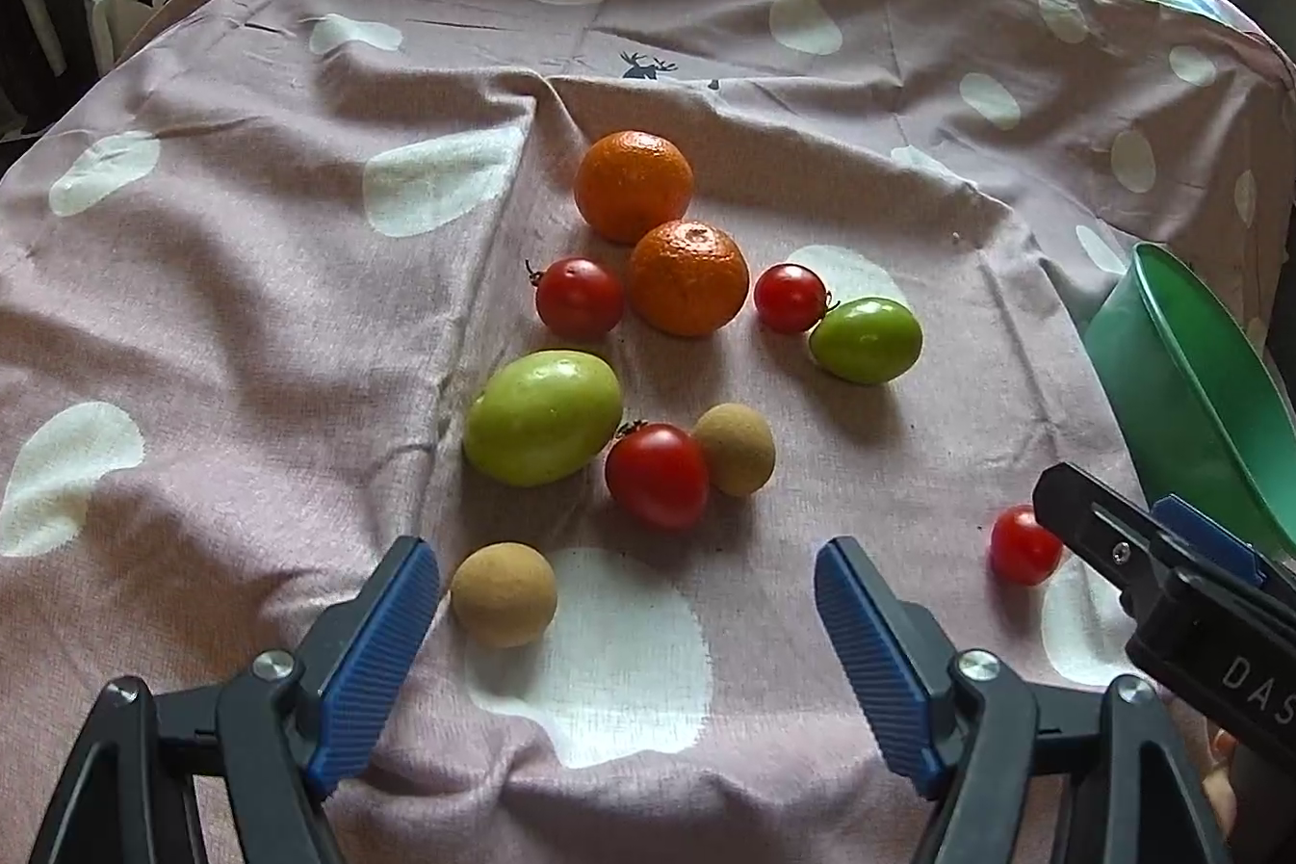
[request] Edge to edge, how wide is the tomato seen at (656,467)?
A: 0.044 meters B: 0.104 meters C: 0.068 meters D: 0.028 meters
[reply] D
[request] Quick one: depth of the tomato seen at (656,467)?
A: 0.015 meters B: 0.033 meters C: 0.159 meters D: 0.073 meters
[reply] C
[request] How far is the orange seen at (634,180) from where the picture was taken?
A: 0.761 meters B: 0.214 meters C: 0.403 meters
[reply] B
